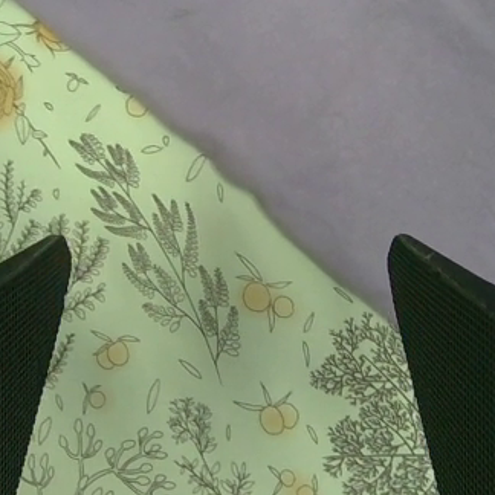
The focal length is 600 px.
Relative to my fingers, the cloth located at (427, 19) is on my right.
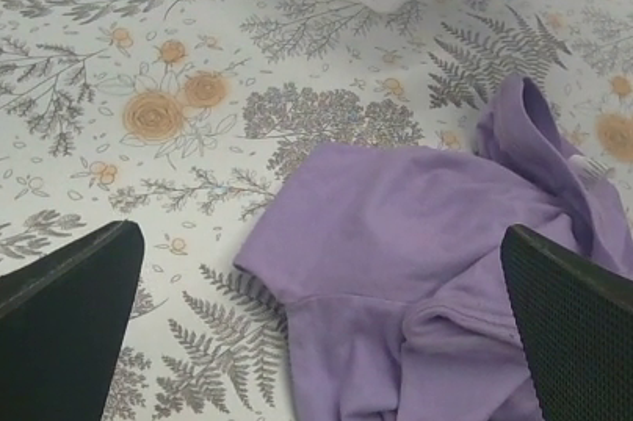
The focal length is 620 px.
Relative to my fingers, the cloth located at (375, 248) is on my right.
